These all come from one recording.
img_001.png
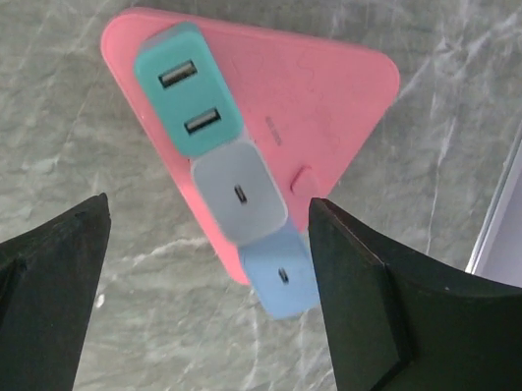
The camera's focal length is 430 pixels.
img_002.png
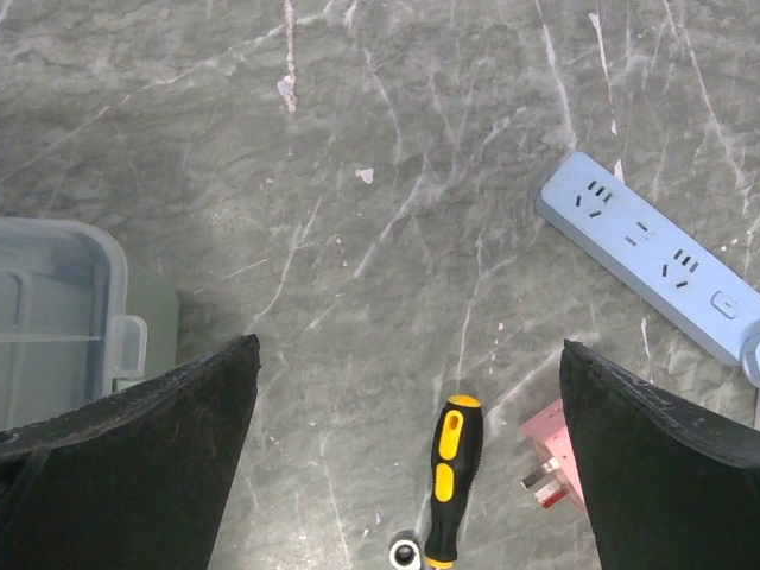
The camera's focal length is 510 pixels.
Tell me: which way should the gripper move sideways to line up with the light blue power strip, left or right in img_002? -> Right.
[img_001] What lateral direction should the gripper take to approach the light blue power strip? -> Left.
